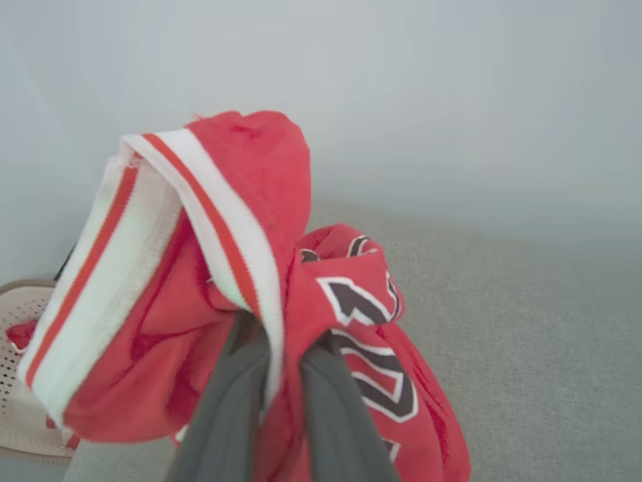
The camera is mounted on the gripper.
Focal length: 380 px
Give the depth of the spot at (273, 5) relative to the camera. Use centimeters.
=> 37.2 centimeters
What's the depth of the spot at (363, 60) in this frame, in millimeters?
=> 403 millimeters
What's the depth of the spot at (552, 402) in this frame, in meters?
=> 0.338 meters
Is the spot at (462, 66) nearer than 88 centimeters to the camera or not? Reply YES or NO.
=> YES
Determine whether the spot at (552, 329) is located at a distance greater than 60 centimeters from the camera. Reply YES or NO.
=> NO
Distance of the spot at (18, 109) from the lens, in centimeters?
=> 48.1 centimeters
